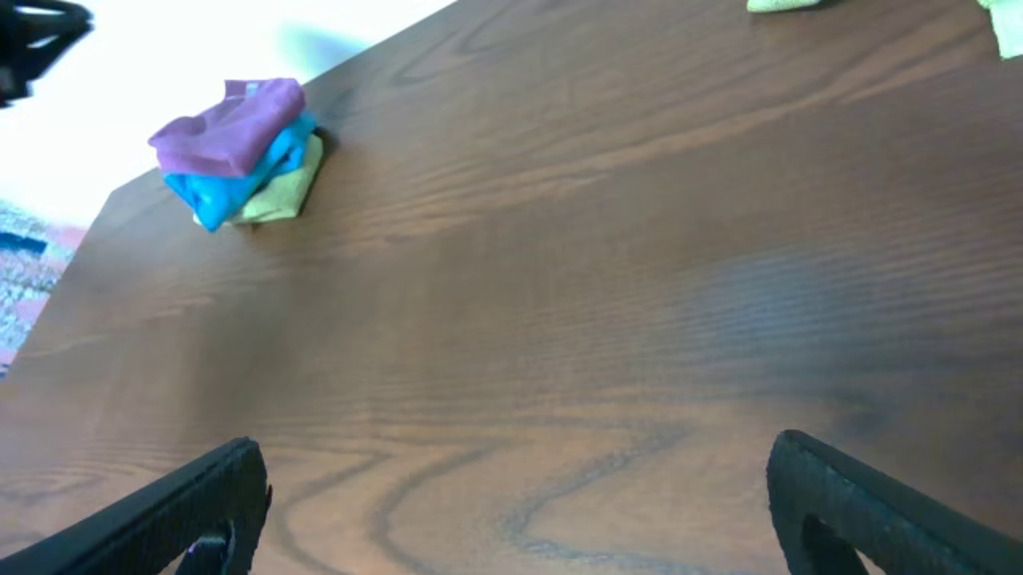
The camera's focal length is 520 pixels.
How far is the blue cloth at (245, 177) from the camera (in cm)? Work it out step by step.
Physical span ≈ 14.0 cm
Edge pixels: (187, 203), (304, 151)
Span in the image = √((304 - 187)² + (203 - 151)²) = 128 px
Distance from the camera = focal length · physical span / span in the image = 520 · 14.0 / 128 = 56.9 cm
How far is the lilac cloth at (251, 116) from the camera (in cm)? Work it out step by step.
Physical span ≈ 16.1 cm
Edge pixels: (176, 172), (297, 83)
Span in the image = √((297 - 176)² + (172 - 83)²) = 150 px
Distance from the camera = focal length · physical span / span in the image = 520 · 16.1 / 150 = 55.8 cm
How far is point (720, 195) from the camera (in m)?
0.31
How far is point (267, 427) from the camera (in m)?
0.42
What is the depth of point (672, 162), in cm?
33.8
